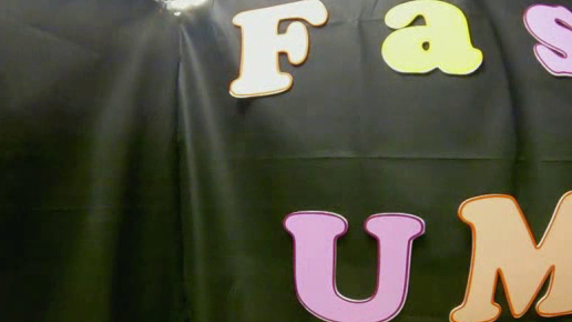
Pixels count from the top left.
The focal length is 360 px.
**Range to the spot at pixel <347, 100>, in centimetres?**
84

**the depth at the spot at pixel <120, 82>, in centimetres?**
83

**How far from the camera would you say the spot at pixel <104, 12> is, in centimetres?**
81

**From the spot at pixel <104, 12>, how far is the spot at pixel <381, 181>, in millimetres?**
865

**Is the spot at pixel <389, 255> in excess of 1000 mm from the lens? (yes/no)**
no

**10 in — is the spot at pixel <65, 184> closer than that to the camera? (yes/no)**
no

